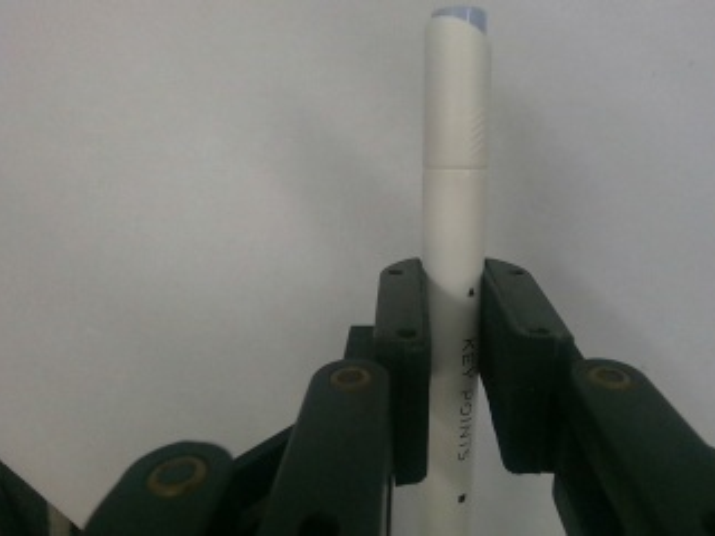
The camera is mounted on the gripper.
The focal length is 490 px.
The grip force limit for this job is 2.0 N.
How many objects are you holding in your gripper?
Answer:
One
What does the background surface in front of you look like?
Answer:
A plain, pale grey-white surface
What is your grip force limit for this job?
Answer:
2.0 N
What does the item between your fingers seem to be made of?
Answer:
It seems to be made of plastic.
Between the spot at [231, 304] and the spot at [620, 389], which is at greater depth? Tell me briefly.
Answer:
The spot at [231, 304].
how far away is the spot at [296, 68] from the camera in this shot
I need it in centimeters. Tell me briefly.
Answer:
14.9 cm or so.
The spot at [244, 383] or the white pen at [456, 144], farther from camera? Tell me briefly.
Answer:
The spot at [244, 383] is farther.
